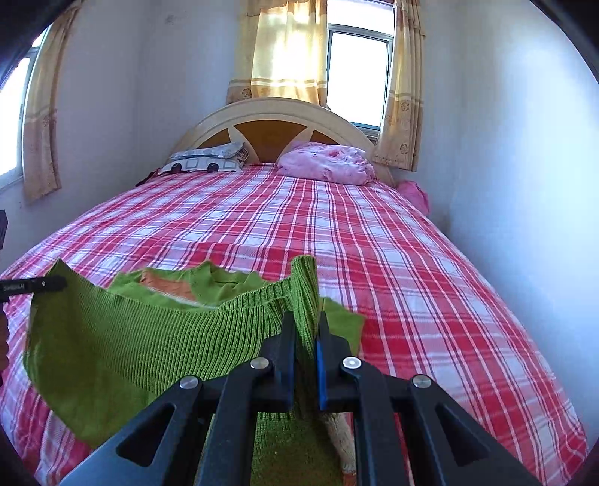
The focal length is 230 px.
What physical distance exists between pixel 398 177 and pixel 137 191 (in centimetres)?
179.5

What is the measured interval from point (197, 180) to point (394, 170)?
1410mm

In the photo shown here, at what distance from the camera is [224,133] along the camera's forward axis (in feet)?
4.917

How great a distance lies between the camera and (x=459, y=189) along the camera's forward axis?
5.126 feet

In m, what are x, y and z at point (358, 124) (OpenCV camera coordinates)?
(0.451, -1.044, 1.536)

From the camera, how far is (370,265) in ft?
1.583

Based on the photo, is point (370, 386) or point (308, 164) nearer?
point (370, 386)

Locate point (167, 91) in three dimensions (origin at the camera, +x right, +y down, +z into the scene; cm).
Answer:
(-112.8, -142.2, 132.6)

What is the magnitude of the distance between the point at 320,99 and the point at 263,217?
4.247 ft

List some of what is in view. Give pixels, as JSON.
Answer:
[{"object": "window", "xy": [359, 75]}]

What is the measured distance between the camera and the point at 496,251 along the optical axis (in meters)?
1.141

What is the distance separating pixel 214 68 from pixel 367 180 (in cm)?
150.7

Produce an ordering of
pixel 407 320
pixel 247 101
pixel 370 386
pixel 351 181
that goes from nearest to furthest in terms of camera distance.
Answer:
1. pixel 370 386
2. pixel 407 320
3. pixel 351 181
4. pixel 247 101

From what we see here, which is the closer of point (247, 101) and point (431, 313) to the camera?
point (431, 313)

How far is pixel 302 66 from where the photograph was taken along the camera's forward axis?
126.9 centimetres

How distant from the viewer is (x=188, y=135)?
1.503 meters

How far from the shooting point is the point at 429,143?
149.4 centimetres

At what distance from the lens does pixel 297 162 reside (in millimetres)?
1272
